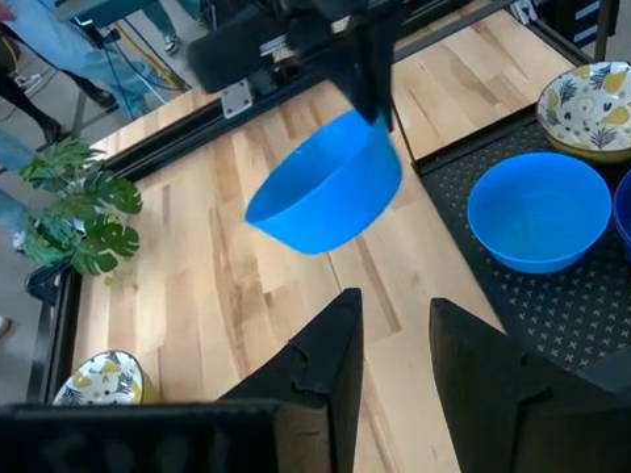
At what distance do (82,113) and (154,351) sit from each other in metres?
3.100

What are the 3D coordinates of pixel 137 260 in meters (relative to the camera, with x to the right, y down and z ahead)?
(-0.249, 0.034, 0.624)

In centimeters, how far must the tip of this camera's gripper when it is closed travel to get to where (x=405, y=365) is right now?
30.0

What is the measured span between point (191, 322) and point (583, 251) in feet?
1.390

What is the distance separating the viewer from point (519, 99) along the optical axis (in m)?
0.493

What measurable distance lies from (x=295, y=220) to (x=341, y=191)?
3.3 centimetres

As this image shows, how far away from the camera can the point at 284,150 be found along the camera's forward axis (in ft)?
2.036

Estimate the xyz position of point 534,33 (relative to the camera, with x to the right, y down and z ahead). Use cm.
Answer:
(29.2, -27.2, 54.2)

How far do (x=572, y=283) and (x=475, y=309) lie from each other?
0.088 m

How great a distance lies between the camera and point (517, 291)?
374 millimetres

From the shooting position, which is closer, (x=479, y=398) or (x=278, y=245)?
(x=479, y=398)

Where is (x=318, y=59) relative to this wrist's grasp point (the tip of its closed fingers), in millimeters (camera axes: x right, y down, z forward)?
(-19, -124, 144)

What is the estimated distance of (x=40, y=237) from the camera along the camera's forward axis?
611 millimetres

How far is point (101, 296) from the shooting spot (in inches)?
24.23

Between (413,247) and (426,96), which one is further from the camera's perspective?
(426,96)

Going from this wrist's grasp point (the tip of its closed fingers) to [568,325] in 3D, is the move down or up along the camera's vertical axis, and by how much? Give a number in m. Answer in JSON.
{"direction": "down", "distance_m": 0.056}

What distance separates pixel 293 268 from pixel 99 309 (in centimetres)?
29.2

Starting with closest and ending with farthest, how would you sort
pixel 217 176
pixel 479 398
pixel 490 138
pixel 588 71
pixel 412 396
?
pixel 479 398 → pixel 412 396 → pixel 588 71 → pixel 490 138 → pixel 217 176

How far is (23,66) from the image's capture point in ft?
11.137

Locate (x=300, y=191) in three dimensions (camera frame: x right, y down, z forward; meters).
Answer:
(-0.011, -0.036, 0.341)

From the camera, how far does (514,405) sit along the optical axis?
0.192ft

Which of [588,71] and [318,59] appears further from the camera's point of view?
[588,71]

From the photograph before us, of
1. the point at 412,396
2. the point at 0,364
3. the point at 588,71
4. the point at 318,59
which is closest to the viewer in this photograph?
the point at 318,59

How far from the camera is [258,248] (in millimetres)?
540

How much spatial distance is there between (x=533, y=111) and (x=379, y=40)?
0.997 feet

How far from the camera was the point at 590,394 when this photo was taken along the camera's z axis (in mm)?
58

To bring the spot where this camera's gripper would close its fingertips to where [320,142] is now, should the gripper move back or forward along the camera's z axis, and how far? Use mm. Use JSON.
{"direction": "forward", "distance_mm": 228}
